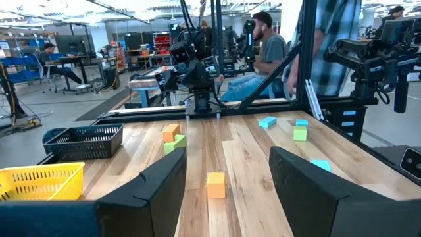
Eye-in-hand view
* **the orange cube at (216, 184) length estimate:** 42 millimetres
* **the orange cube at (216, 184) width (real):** 29 millimetres
